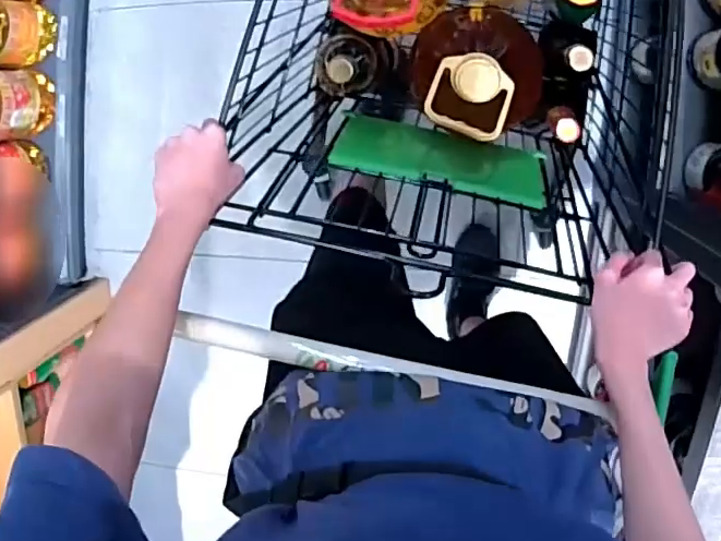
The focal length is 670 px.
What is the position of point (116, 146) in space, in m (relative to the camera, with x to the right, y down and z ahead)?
(-0.578, -0.300, 1.510)

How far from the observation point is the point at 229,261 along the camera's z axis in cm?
175.3

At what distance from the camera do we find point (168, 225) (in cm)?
56.0

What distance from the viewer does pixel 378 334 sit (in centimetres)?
81.9

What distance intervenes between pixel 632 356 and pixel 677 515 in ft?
0.49

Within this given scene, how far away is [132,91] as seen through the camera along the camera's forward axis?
4.832 feet

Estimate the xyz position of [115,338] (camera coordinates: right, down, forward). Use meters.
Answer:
(-0.166, 0.044, 0.432)

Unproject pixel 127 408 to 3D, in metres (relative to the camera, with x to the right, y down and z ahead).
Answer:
(-0.153, 0.088, 0.415)

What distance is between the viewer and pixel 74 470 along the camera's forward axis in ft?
0.97

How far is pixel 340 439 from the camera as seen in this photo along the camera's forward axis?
506 millimetres

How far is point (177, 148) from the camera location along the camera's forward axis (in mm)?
613

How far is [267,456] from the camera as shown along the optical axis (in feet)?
1.73

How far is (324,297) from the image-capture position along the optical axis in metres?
0.84
